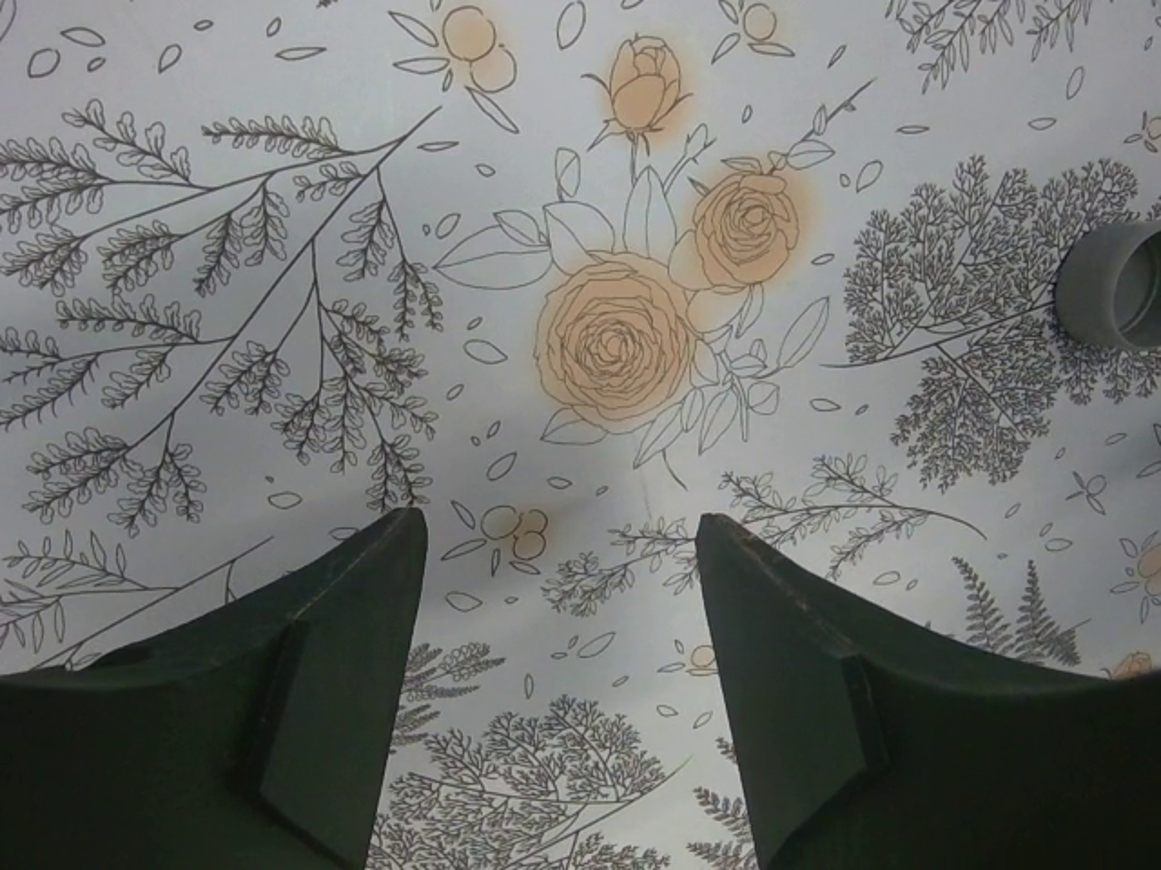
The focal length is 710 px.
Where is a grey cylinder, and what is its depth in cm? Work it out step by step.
Location: (1111, 287)
Opposite edges: (1107, 225), (1107, 348)
Apparent size = 348 − 225 = 123 px
Real size ≈ 3.2 cm
Distance from the camera = focal length × real size ÷ apparent size = 710 × 3.2 ÷ 123 = 18.5 cm
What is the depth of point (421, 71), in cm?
14.4
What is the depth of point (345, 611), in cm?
10.0
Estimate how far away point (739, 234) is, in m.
0.168
